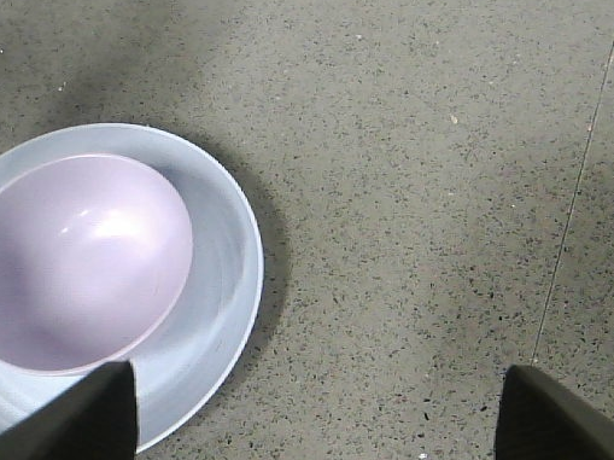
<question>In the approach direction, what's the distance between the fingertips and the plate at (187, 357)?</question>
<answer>22.0cm.</answer>
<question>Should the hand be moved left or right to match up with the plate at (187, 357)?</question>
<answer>Left.</answer>
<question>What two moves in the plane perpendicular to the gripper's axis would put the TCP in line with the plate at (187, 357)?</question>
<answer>8.2cm left / 11.7cm down.</answer>
